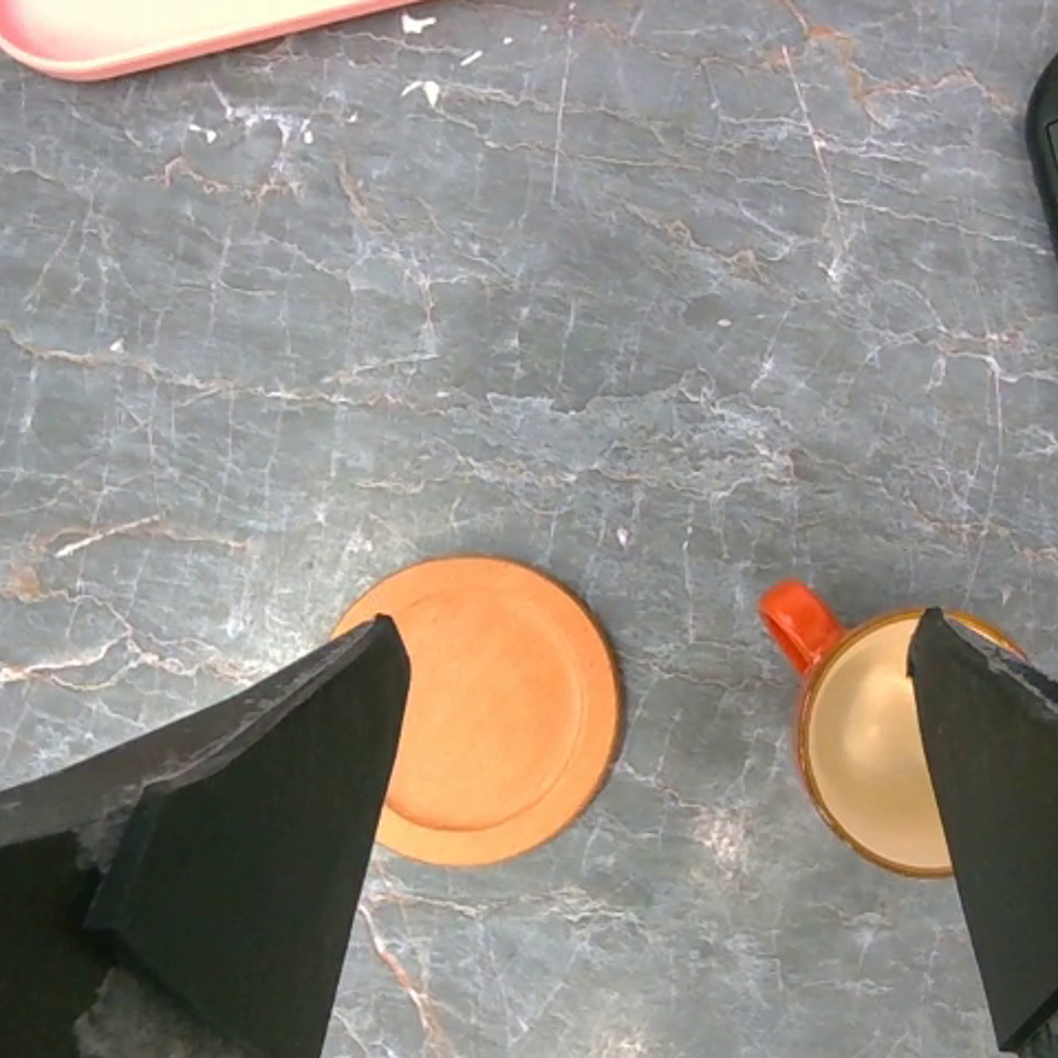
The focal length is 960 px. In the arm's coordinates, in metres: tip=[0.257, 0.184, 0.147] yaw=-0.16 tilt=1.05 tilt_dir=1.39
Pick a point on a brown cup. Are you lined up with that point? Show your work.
Brown cup: pixel (856, 717)
Where the gripper would land if lowered vertically: (651, 660)
Gap right in the picture ≈ 0.050 m
Gap up in the picture ≈ -0.015 m
Picture right, in the arm's axes = (cos(yaw), sin(yaw)) = (cos(-0.16), sin(-0.16)) = (0.987, -0.159)
Picture up, in the arm's axes = (-sin(yaw), cos(yaw)) = (0.159, 0.987)
Move = gap right × picture right + gap up × picture up = 0.050 × (0.987, -0.159) + (-0.015) × (0.159, 0.987) = (0.047, -0.023) m
Goal = tip + move = (0.257, 0.184) + (0.047, -0.023) = (0.304, 0.161) m
Length of the move = √(0.047² + (-0.023)²) = 0.052 m
Lined up (within 0.02 m)? 0.052 ≥ 0.02, so no
